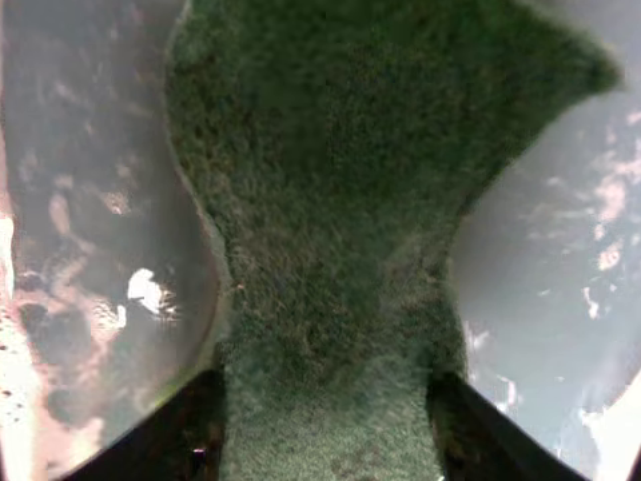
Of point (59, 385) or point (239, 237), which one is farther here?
point (59, 385)

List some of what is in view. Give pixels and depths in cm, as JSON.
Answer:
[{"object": "green sponge", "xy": [339, 201], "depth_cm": 8.8}]

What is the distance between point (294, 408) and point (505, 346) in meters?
0.057

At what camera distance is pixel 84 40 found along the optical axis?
3.41 inches

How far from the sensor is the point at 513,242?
102mm

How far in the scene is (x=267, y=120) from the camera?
0.083m

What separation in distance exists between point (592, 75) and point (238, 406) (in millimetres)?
104

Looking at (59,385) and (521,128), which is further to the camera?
(59,385)

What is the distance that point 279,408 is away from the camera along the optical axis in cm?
9.9

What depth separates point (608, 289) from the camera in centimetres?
10.8

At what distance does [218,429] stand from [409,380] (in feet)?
0.142

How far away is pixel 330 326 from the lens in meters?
0.095

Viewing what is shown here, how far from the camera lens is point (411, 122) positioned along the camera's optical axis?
3.27 inches

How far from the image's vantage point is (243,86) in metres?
0.081

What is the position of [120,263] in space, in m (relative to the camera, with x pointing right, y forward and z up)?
(-0.047, 0.102, -0.005)

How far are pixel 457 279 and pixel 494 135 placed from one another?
0.033 m

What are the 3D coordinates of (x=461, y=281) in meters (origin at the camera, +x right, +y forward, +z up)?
(0.033, 0.101, -0.010)
